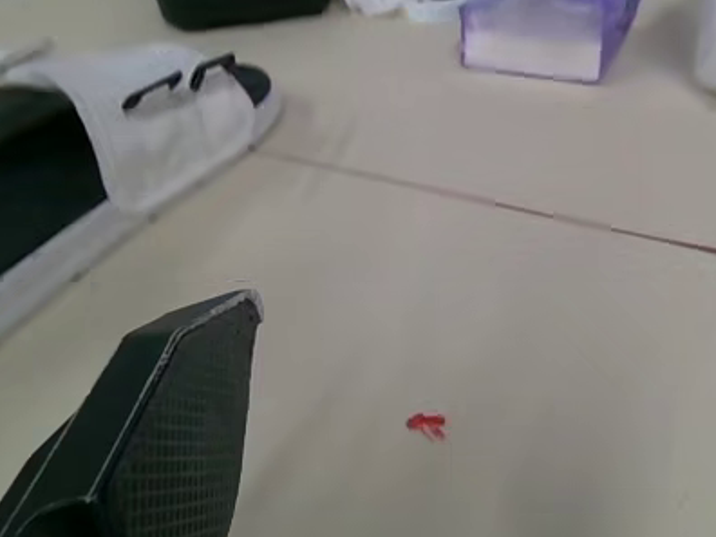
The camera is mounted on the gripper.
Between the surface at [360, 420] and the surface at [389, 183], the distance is 149mm.
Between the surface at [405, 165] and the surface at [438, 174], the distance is 19mm.
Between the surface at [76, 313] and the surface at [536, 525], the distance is 186mm.
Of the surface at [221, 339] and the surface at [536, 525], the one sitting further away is the surface at [536, 525].
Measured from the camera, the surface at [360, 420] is 227mm away.
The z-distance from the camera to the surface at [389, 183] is 346mm.
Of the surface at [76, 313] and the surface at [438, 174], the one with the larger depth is the surface at [438, 174].
